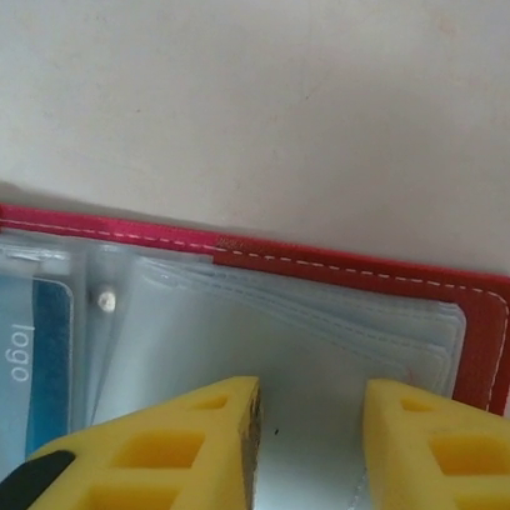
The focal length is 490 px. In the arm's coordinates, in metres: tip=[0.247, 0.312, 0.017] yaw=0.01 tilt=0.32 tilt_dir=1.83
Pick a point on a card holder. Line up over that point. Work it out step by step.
Card holder: at (485, 325)
Going straight down, the gripper lands at: (315, 393)
Error right in the picture ≈ 0.031 m
Error up in the picture ≈ 0.016 m
Picture right, in the arm's axes = (cos(yaw), sin(yaw)) = (cos(0.01), sin(0.01)) = (1.000, 0.010)
Picture up, in the arm's axes = (-sin(yaw), cos(yaw)) = (-0.010, 1.000)
Move = error right × picture right + error up × picture up = 0.031 × (1.000, 0.010) + 0.016 × (-0.010, 1.000) = (0.031, 0.016) m
New position = tip + move = (0.247, 0.312) + (0.031, 0.016) = (0.278, 0.328) m
Length of the move = √(0.031² + 0.016²) = 0.035 m
Lined up already (within 0.02 m)? 0.035 ≥ 0.02, so no
